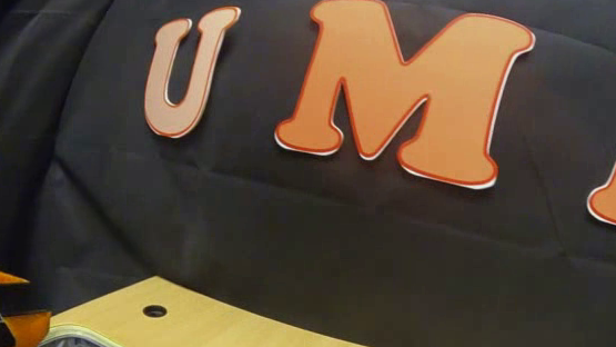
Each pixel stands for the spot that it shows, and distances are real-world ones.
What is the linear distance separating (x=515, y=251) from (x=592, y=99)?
30.2 cm

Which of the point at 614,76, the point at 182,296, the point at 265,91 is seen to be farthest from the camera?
the point at 182,296

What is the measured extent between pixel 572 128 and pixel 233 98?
57.3cm

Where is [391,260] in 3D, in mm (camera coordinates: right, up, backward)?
(131, -158, -544)

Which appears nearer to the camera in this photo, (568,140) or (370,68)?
(568,140)

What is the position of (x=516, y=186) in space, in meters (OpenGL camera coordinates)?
(0.300, -0.013, -0.456)

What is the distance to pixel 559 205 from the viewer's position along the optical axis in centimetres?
42.8

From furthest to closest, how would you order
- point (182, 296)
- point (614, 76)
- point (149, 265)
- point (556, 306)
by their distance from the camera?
point (149, 265), point (182, 296), point (556, 306), point (614, 76)

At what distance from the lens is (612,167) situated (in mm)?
390

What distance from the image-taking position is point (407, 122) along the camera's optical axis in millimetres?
517

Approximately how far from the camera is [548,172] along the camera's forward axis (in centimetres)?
43.4

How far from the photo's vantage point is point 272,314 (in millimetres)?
656

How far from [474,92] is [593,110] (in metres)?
0.187

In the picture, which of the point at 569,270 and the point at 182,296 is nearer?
the point at 569,270

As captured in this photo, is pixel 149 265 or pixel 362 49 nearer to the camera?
pixel 362 49

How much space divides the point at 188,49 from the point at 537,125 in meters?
0.700

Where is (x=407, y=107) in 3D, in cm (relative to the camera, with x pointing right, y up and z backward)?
(14.2, 11.5, -51.5)

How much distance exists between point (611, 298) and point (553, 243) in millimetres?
165

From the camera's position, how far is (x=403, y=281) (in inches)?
21.19

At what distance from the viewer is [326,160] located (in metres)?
0.576

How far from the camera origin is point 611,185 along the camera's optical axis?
0.391 m

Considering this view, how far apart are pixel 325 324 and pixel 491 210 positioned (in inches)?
14.93

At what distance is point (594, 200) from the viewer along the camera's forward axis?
1.322 ft
